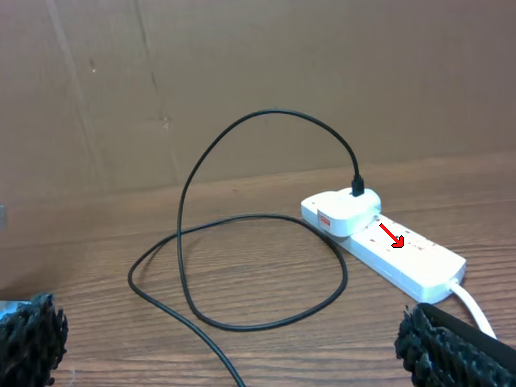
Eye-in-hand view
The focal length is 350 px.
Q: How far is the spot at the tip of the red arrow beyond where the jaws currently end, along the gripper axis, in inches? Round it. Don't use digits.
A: Nine inches
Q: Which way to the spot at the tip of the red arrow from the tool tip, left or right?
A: Right
